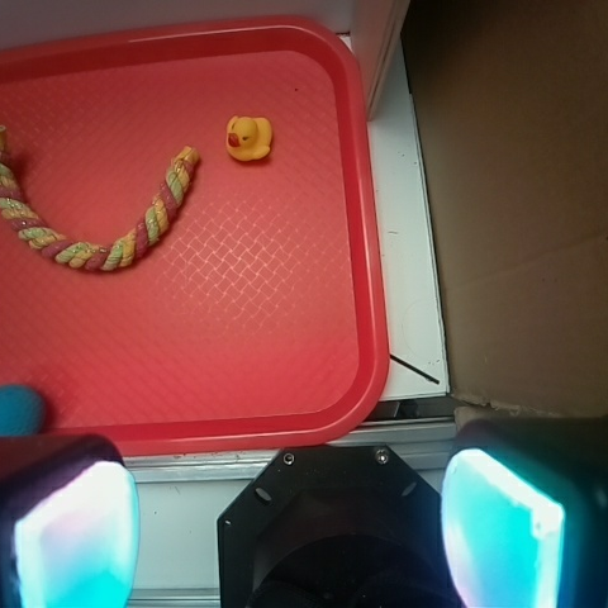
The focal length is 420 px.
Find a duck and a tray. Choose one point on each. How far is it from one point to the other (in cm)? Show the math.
Duck: at (248, 139), depth ~ 28.0 cm
Tray: at (237, 341), depth ~ 28.1 cm
Difference across the image ~ 13.6 cm
Depth difference = 28.1 - 28.0 = 0.1 cm
Total distance = sqrt(difference across the image**2 + depth difference**2) = sqrt(13.6**2 + 0.1**2) = 13.6 cm
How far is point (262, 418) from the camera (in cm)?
27.5
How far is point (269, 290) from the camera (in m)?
0.28
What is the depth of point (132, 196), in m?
0.29
